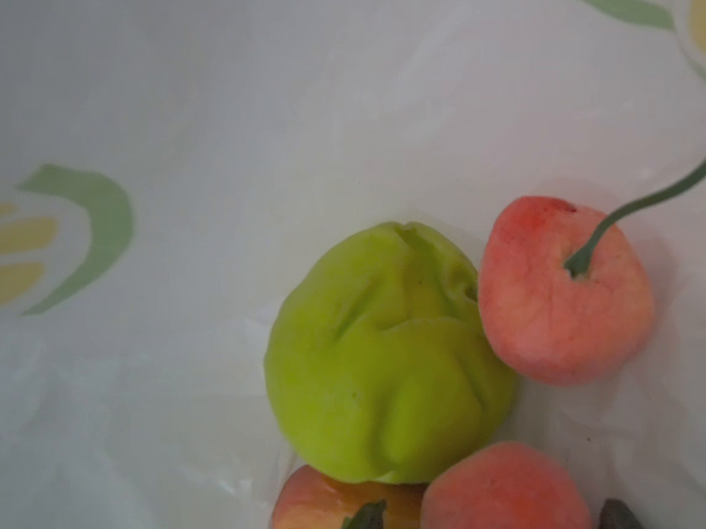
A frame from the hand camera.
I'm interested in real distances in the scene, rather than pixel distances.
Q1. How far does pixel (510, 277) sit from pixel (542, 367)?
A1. 1.9cm

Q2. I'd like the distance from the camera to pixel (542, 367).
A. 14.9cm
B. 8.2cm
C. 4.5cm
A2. B

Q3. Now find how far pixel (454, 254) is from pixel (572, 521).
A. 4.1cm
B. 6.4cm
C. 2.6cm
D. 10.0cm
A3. B

